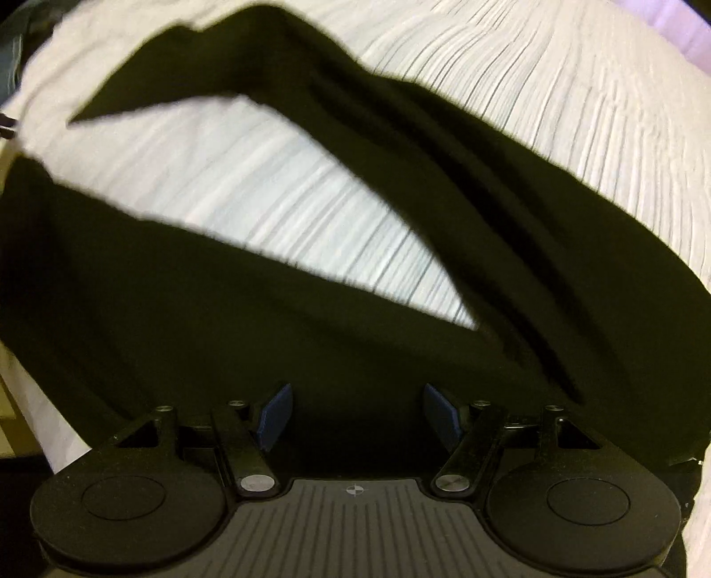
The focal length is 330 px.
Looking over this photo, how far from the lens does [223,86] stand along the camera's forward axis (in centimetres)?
27.1

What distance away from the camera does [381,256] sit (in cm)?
22.7

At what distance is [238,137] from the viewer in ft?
0.841

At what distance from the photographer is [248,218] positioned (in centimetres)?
23.6

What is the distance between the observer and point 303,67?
267 millimetres

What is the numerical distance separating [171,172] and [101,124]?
18.0 centimetres

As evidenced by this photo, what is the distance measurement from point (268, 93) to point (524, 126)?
9.75 inches

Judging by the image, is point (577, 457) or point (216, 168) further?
point (216, 168)

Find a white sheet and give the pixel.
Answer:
[555,98]

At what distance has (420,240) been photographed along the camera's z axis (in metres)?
0.227

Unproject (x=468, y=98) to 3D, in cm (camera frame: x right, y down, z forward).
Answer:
(11.2, -20.8, 26.6)

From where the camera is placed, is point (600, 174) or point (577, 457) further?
point (600, 174)

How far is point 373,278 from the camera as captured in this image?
22.3 centimetres

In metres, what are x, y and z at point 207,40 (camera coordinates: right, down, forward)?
(-0.179, -0.337, 0.284)

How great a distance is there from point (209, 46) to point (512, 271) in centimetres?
41.2

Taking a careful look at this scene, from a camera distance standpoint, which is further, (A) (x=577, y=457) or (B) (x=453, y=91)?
(B) (x=453, y=91)

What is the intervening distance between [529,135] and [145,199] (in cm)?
35.6

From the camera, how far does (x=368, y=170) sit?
0.241 metres
